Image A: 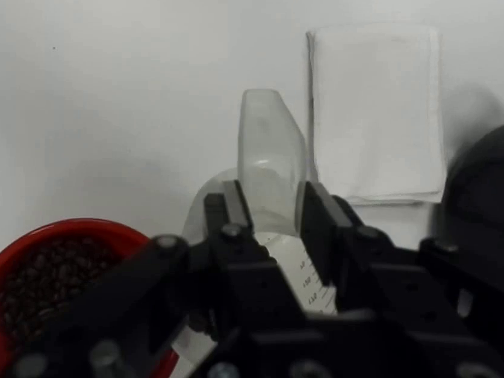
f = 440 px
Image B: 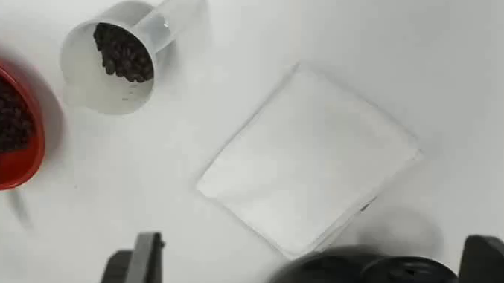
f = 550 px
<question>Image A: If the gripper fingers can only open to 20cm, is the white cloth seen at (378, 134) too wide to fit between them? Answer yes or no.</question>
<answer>no</answer>
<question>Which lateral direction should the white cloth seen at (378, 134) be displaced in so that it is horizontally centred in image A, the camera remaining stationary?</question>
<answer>left</answer>
